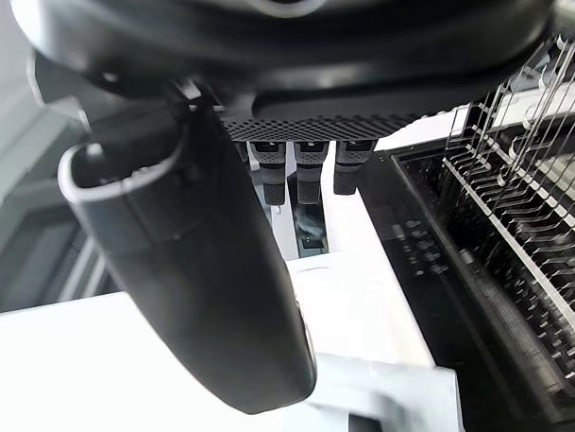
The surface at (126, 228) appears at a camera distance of 49 mm.
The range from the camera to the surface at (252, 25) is 43 mm.
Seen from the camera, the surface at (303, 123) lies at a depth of 80 mm.
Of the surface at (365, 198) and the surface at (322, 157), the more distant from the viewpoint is the surface at (365, 198).
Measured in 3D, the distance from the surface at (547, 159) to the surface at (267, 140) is 681 mm.
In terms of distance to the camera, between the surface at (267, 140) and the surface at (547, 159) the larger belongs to the surface at (547, 159).
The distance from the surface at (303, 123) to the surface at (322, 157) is 59 mm.
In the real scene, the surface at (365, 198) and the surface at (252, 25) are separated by 533 mm, point to point.
